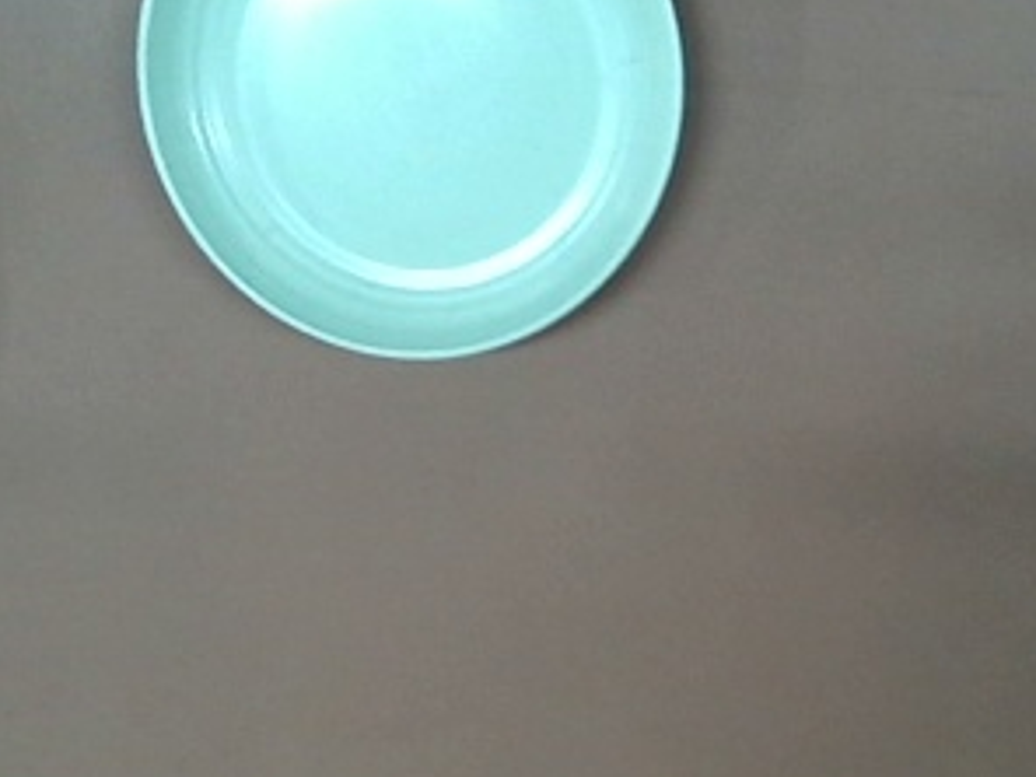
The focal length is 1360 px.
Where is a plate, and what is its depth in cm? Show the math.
Location: (411, 68)
Edges: (138, 73), (684, 73)
Size in pixels = 684 - 138 = 546 px
True size ≈ 19.8 cm
Distance from the camera = focal length × true size / size in pixels = 1360 × 19.8 / 546 = 49.3 cm
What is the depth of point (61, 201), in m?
0.538
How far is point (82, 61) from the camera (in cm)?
51.8
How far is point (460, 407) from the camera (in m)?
0.553
